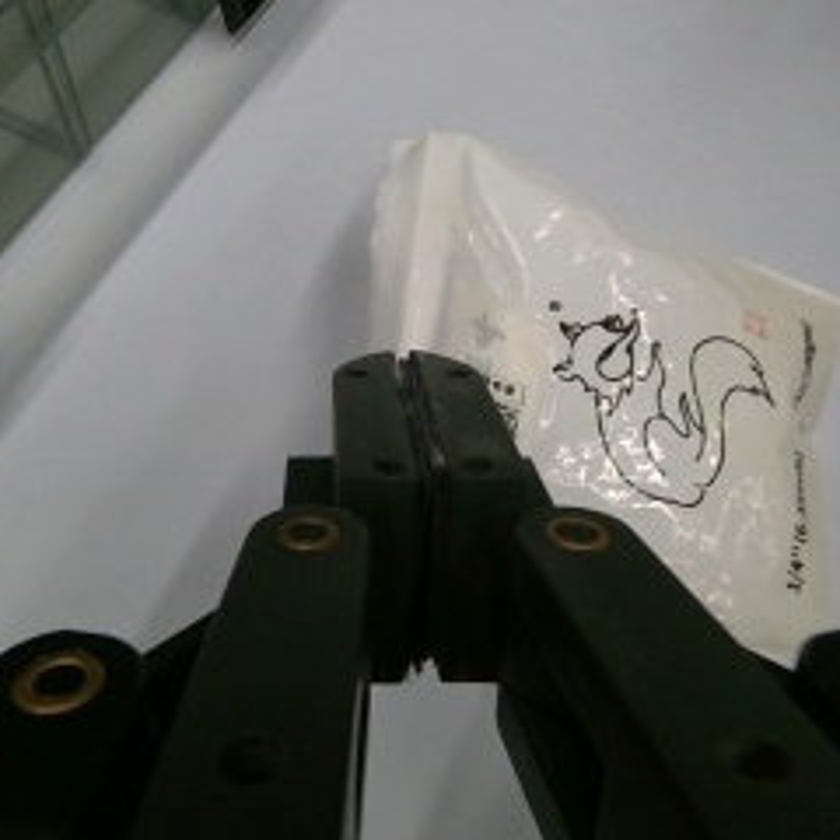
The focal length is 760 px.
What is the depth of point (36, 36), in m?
0.132
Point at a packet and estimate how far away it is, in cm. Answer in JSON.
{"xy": [656, 351], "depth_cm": 12.2}
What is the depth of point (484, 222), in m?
0.122
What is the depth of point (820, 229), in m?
0.168
